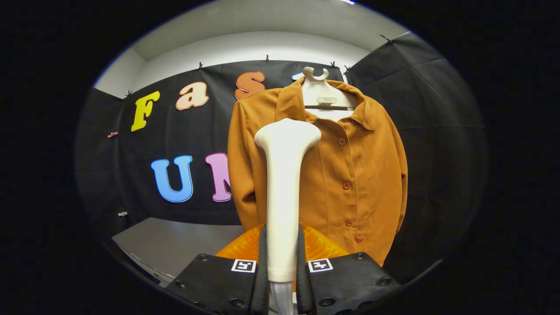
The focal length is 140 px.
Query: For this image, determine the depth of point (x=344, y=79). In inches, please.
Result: 39.0 inches
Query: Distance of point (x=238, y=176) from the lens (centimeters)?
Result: 26.1 centimeters
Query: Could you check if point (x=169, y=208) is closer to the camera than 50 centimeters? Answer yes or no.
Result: No
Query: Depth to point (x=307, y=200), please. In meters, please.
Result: 0.260 meters
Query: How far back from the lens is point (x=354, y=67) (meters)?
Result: 0.835 meters
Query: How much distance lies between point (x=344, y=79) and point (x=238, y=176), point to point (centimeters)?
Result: 131.3 centimeters
